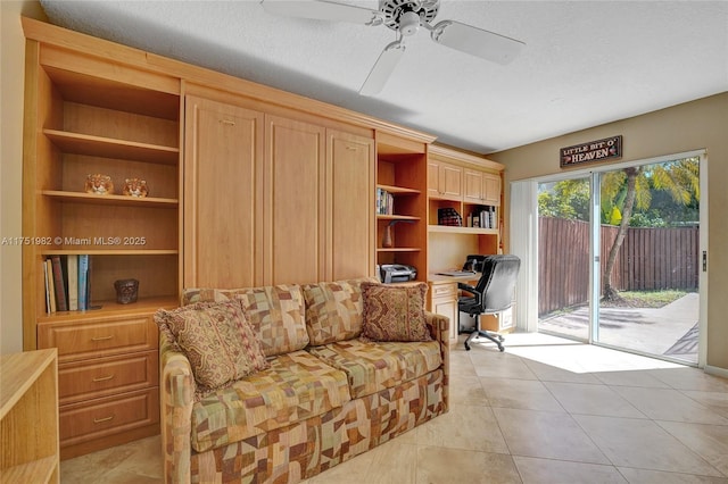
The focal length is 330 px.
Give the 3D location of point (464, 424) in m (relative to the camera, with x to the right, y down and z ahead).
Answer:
(0.67, 1.22, 2.22)

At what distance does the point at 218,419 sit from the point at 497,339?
324 cm

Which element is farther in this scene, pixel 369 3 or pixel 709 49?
pixel 709 49

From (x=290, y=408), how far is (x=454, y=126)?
3370 millimetres

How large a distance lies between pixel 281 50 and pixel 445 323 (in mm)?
2221

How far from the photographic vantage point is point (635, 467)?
5.84 ft

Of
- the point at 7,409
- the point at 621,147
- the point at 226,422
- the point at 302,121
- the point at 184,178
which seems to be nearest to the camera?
the point at 7,409

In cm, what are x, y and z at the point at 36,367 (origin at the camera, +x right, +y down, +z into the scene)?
(-117, 45, 119)

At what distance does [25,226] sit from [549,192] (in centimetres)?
506

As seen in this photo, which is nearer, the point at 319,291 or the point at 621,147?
the point at 319,291

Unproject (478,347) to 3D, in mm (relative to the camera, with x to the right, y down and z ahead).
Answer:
(1308, 1203, 3809)

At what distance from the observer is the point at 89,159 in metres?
2.33

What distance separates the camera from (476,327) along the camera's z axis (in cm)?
392

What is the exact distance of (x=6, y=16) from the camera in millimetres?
1567

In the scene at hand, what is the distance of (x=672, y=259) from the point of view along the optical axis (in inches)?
133

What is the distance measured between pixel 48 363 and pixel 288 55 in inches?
85.4

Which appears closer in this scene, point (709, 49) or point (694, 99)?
point (709, 49)

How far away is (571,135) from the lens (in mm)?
3992

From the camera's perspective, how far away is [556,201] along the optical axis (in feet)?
14.3

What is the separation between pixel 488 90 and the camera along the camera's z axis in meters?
2.88

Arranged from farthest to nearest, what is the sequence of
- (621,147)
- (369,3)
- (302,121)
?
(621,147) → (302,121) → (369,3)

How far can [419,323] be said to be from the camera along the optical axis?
2418 millimetres

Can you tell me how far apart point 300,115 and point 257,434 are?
2.26m
